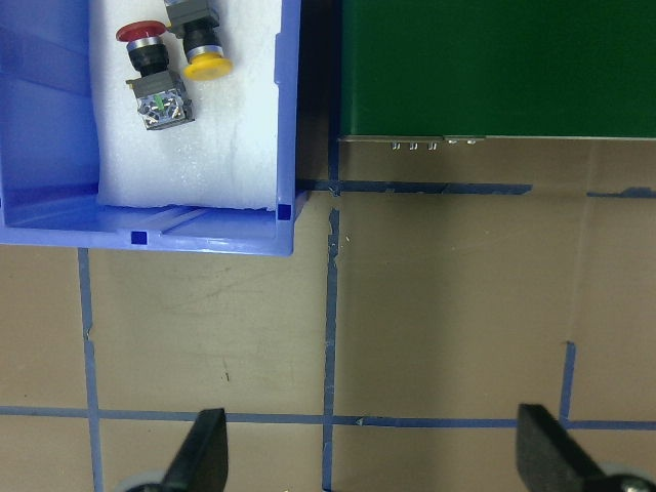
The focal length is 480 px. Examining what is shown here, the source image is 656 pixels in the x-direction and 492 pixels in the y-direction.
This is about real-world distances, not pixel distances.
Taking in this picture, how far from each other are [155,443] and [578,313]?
443 mm

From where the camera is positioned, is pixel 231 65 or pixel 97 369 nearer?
pixel 231 65

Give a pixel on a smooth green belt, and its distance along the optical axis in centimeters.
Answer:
[492,60], 35.1 centimeters

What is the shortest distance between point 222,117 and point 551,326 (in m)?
0.364

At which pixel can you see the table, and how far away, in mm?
[205, 328], 463 mm

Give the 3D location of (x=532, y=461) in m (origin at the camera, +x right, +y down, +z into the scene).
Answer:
(0.057, 0.060, 0.133)

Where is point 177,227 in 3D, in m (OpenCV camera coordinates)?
(-0.110, -0.015, 0.341)

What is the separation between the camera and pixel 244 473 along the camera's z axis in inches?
19.39

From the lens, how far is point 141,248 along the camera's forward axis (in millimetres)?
307

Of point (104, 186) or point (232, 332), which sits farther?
point (232, 332)

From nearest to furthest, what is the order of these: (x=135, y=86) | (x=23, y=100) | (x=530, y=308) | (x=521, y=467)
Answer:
1. (x=521, y=467)
2. (x=23, y=100)
3. (x=135, y=86)
4. (x=530, y=308)

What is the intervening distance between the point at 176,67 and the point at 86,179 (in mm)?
122

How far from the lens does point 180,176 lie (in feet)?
1.322

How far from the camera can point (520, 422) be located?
14.2 centimetres

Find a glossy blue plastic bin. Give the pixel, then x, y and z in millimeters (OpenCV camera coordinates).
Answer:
[205, 239], at (-82, -6, 313)

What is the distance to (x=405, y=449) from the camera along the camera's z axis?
19.22 inches

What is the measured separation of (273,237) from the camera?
0.310m

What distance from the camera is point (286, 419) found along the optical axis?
1.579 ft

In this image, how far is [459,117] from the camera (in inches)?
14.09

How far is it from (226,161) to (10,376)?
31.4 cm
